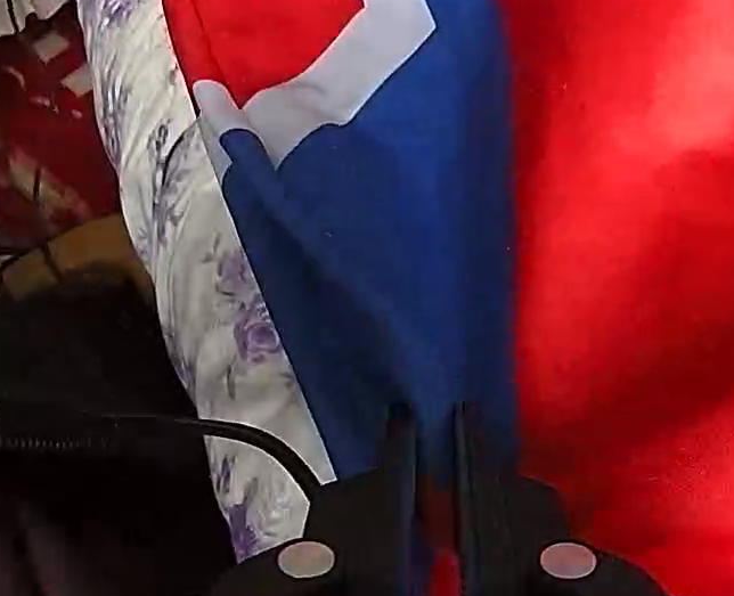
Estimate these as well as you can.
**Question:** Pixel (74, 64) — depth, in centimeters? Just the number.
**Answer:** 61.7

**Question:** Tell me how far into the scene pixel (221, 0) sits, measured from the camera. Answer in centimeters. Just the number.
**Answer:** 23.2

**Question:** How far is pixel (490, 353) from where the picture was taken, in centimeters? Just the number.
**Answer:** 13.5

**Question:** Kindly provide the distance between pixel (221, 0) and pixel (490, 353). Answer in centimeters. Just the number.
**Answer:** 17.0

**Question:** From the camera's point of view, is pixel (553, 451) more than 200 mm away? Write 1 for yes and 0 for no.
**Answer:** 0

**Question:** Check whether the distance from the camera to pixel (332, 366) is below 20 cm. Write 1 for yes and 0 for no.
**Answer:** 1

